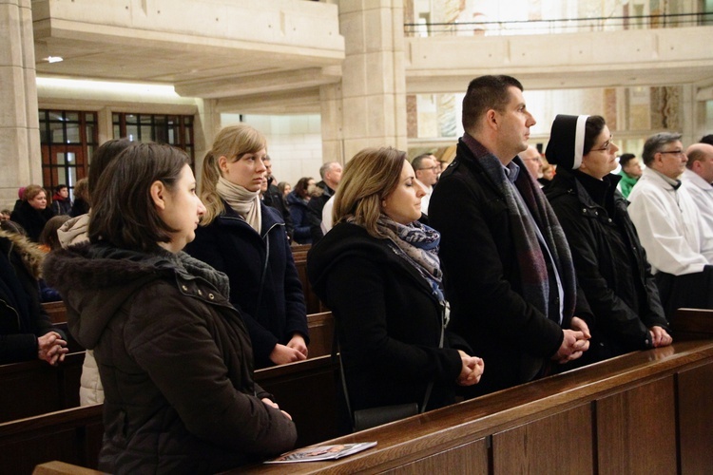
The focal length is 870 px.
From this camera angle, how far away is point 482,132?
10.8 ft

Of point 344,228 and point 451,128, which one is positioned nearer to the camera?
point 344,228

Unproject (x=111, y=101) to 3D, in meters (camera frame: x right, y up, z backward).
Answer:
(-4.66, 2.60, -16.50)

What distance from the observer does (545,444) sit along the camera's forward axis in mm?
2584

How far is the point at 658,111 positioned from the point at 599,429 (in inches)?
766

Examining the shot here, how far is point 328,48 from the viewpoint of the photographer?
14.8 metres

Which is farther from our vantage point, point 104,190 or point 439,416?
point 439,416

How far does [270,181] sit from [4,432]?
215 inches

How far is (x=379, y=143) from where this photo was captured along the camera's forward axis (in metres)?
15.2

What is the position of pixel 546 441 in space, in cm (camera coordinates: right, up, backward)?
(57, -61, -259)

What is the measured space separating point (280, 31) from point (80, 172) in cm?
516

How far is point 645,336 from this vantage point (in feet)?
11.5

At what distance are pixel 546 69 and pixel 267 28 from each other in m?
6.04

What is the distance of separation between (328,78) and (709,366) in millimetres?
12796

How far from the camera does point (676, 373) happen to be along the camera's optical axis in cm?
315

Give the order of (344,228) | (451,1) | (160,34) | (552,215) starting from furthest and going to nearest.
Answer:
(451,1) → (160,34) → (552,215) → (344,228)

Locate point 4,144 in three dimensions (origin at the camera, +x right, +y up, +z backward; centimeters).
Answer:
(-393, 103, -967)

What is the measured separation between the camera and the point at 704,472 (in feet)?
10.7

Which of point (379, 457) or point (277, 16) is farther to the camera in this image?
point (277, 16)

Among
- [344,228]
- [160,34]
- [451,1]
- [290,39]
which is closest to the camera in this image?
[344,228]

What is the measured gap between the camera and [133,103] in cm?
1681

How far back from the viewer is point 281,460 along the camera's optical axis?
2098 millimetres

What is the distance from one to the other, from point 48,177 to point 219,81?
11.9ft
